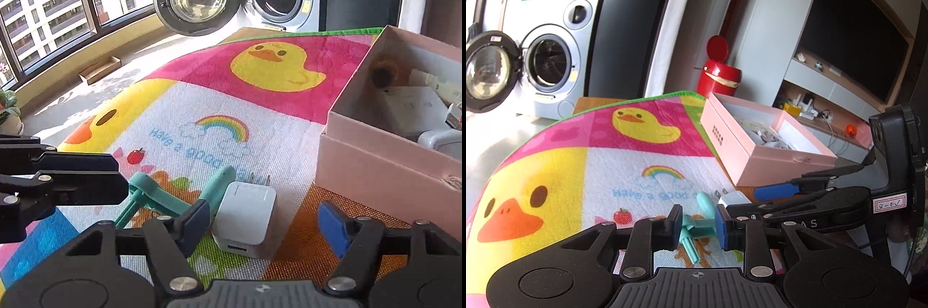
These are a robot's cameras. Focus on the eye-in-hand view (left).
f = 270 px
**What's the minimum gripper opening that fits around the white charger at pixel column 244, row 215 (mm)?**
It's about 34 millimetres across.

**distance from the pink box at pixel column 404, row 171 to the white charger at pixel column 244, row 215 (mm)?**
Roughly 102 millimetres.

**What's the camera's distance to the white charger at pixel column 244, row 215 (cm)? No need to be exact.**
Looks like 16 centimetres.

